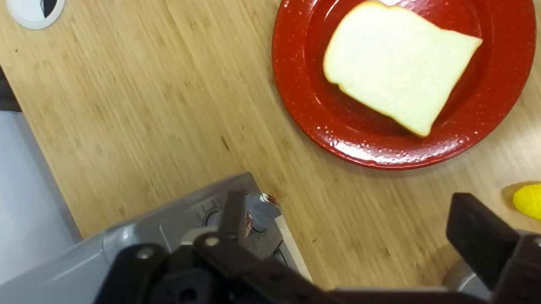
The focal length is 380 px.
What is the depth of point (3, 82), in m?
0.557
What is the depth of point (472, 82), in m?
0.392
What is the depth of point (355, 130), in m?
0.417
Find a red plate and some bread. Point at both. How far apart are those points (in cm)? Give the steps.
Red plate: at (476, 4), depth ≈ 38.3 cm
Bread: at (396, 59), depth ≈ 38.4 cm
Gap across the image ≈ 9.8 cm
Depth gap = 38.4 - 38.3 = 0.1 cm
Total distance = √(gap across the image² + depth gap²) = √(9.8² + 0.1²) = 9.8 cm
